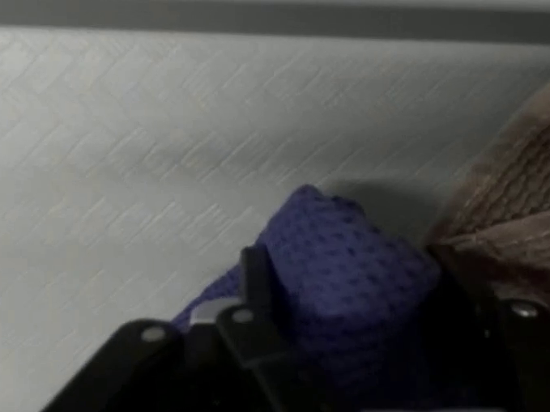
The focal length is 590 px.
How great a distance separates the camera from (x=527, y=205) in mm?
173

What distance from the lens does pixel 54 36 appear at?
167 millimetres

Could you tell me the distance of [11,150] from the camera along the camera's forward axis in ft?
0.578

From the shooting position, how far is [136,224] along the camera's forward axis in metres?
0.184

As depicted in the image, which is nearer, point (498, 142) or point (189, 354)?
point (189, 354)

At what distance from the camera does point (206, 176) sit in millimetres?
180

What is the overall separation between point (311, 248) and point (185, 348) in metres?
0.044

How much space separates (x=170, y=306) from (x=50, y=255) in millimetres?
42

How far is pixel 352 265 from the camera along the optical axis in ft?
0.454

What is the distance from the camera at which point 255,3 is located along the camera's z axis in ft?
0.506

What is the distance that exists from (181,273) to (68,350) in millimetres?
50

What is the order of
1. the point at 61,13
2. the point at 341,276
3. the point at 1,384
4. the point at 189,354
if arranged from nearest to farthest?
1. the point at 189,354
2. the point at 341,276
3. the point at 61,13
4. the point at 1,384

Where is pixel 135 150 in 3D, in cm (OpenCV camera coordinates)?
(-4.2, -1.7, 17.7)

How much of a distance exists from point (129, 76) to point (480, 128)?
104 millimetres

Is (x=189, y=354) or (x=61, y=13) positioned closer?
(x=189, y=354)

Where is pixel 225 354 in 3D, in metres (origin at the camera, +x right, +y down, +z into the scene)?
(-0.010, 0.029, 0.112)

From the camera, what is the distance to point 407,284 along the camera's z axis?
0.135 metres

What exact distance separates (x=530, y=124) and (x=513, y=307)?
7.2cm

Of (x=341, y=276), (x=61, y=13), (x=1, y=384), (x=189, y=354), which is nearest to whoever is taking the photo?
(x=189, y=354)

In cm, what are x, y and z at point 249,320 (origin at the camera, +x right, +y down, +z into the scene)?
(-0.5, 2.3, 11.8)

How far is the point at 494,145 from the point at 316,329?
84mm

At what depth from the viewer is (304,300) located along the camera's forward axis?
0.139 metres

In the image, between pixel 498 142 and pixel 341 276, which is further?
pixel 498 142
